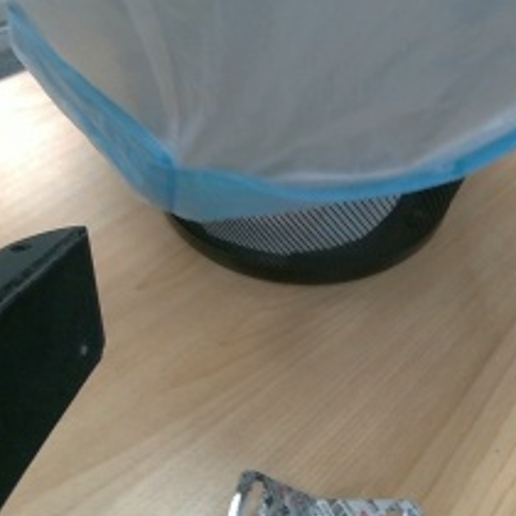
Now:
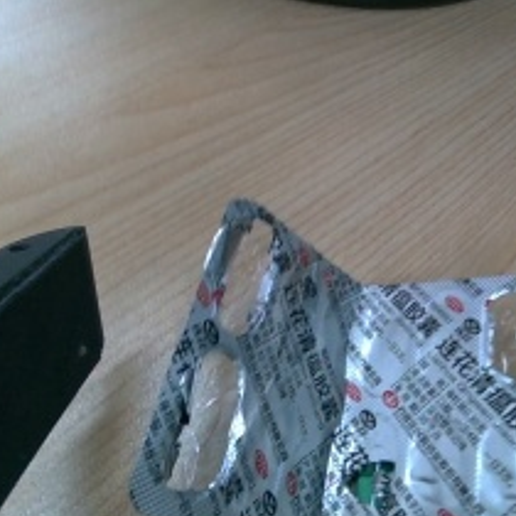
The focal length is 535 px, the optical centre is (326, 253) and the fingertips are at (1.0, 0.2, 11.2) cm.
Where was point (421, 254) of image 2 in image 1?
[353, 471]
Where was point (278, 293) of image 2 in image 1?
out of view
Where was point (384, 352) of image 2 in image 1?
out of view
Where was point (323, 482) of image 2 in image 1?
out of view
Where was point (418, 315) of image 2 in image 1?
out of view
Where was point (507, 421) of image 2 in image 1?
out of view
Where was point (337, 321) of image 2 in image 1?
out of view
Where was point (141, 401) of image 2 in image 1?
out of view
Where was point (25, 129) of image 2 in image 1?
[117, 402]
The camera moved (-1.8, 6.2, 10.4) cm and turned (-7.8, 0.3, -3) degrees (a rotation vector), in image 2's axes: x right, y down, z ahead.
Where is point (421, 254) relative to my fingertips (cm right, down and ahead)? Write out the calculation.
Match in image 1: (353, 471)
Lens distortion: small
Corrected for the turn = (353, 471) rotated by (7.8, -0.3, 3) degrees = (340, 391)
Parallax in y = 391 - 254 = 137 px
Pixels from centre = 391 - 253 = 138 px
Depth = (focal length * move down - pixels from centre * move ahead) / parallax = (535 * 6.2 - 138 * 10.4) / 137 = (3317 - 1435.2) / 137 = 1881.8 / 137 = 13.7 cm
Right of the camera = (x - centre x) * depth / focal length = (421 - 326) * 13.7 / 535 = 2.4 cm
Down from the camera = (y - centre y) * depth / focal length = (254 - 253) * 13.7 / 535 = 0.0 cm
From the fingertips = (right, down, depth) - fingertips = (2.4, 0.0, 13.7) - (1.0, 0.2, 11.2) = (1.4, -0.2, 2.5) cm
Would closing now pinch that exact spot? no
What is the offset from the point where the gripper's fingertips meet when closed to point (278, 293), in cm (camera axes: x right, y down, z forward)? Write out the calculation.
Match in image 1: out of view, so can't triangulate
Depth by eye: about 10.7 cm
Right of the camera = (x - centre x) * depth / focal length = (278 - 326) * 10.7 / 535 = -1.0 cm
Down from the camera = (y - centre y) * depth / focal length = (293 - 253) * 10.7 / 535 = 0.8 cm
From the fingertips = (right, down, depth) - fingertips = (-1.0, 0.8, 10.7) - (1.0, 0.2, 11.2) = (-2.0, 0.6, -0.5) cm
Would closing now pinch that exact spot? yes
